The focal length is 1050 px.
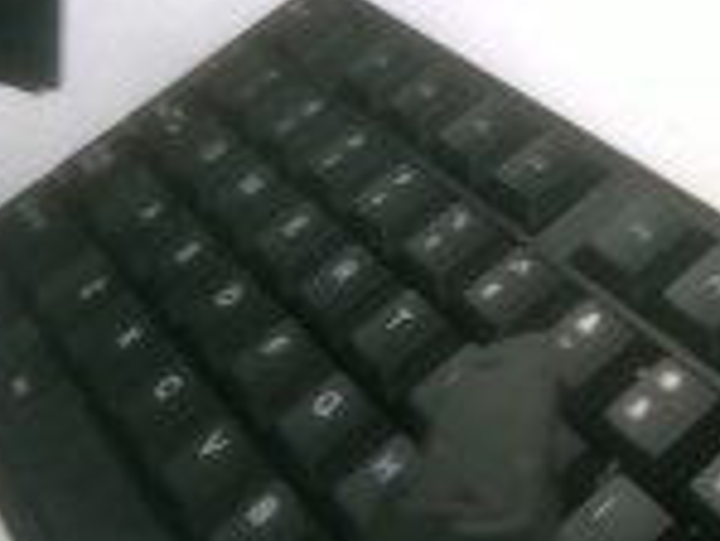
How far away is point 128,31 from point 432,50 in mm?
132

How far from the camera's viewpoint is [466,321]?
0.18 m

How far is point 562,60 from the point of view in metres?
0.26

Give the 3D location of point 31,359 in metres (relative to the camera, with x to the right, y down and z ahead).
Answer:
(-0.062, 0.018, 0.223)

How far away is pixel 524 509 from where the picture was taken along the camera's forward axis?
0.07 m

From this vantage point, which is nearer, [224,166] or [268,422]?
[268,422]

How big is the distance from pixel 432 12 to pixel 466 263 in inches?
4.71

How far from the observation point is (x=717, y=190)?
0.21m

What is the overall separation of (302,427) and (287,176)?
69mm

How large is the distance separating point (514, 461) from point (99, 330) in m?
0.15

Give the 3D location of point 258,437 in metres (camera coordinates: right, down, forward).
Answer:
(-0.017, 0.029, 0.190)

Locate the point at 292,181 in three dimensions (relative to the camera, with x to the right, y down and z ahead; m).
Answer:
(-0.013, -0.018, 0.230)

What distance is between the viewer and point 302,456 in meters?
0.18

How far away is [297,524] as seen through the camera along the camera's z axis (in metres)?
0.17

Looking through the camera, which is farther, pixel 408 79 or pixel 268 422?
pixel 408 79

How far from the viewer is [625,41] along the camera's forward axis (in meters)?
0.25

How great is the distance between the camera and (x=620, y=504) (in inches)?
5.70

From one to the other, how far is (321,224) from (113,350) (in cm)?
4.6

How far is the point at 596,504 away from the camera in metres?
0.15
